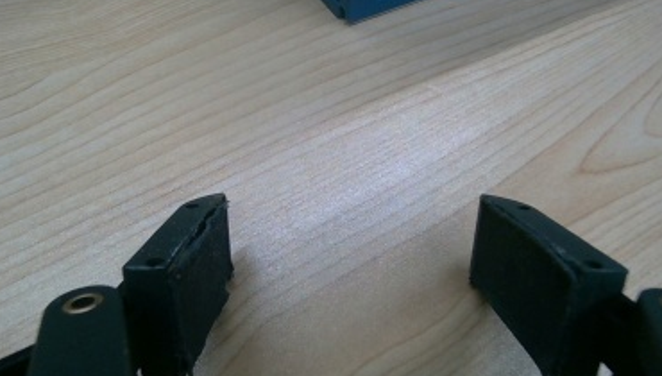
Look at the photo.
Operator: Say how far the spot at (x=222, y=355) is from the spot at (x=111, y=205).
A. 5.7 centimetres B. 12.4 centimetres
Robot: A. 5.7 centimetres
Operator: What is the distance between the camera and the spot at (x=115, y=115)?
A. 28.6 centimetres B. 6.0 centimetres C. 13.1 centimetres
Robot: C. 13.1 centimetres
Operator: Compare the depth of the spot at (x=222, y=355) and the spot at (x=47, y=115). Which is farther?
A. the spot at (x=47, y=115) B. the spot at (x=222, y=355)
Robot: A. the spot at (x=47, y=115)
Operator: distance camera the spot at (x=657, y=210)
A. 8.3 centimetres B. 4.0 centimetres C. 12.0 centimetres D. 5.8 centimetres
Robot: C. 12.0 centimetres
